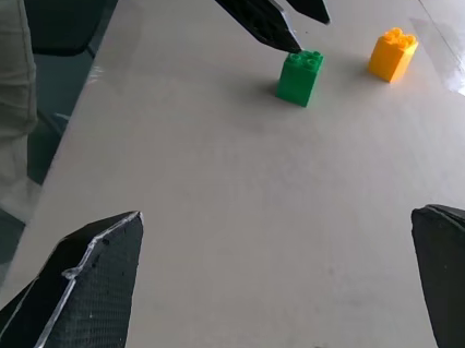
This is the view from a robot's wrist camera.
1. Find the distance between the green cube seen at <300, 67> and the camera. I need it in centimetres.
Roughly 37.0 cm from the viewpoint.
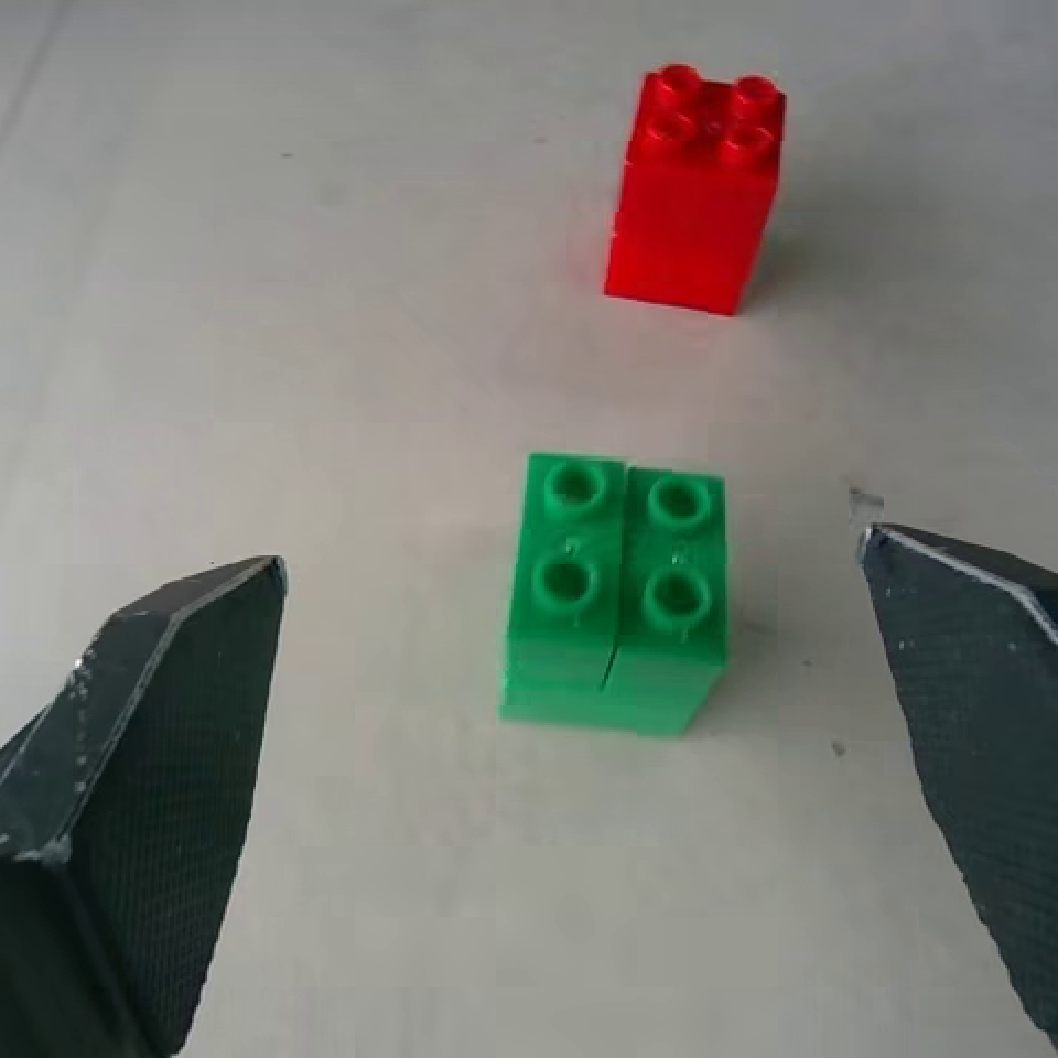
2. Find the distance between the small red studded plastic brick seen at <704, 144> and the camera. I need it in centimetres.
Roughly 17.2 cm from the viewpoint.
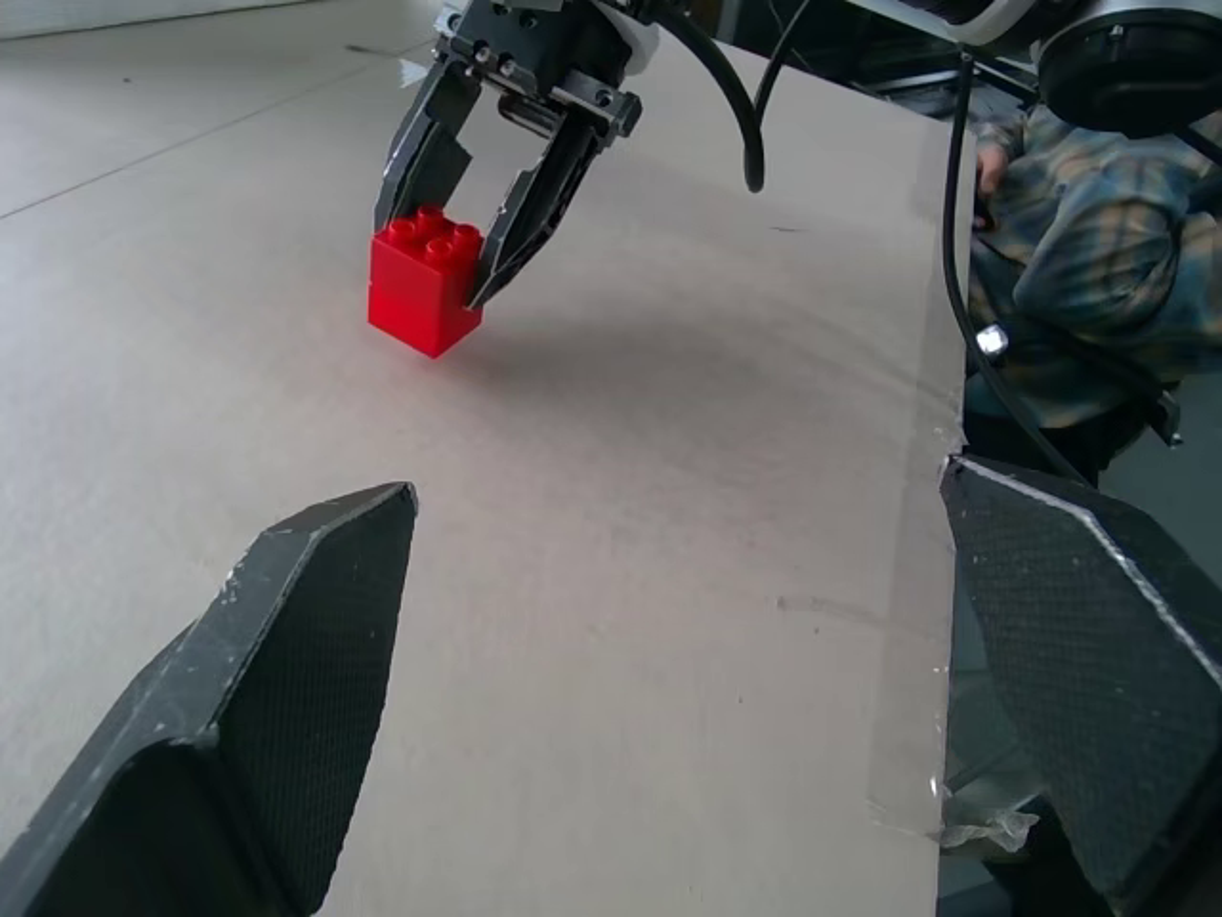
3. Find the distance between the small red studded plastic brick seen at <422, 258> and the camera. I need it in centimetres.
Roughly 25.3 cm from the viewpoint.
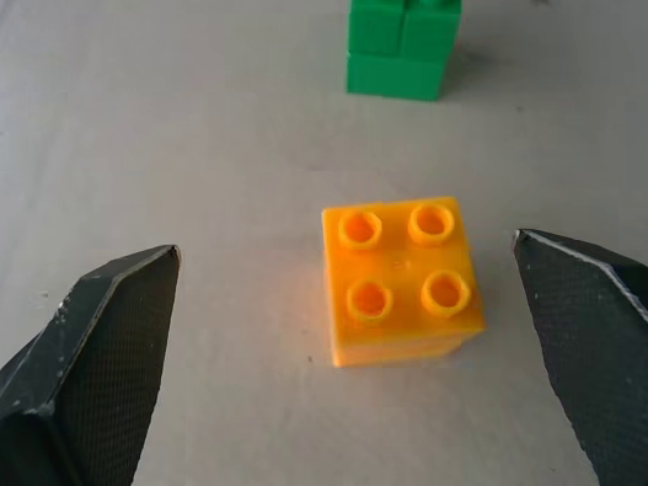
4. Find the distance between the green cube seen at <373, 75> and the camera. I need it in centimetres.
Roughly 15.8 cm from the viewpoint.
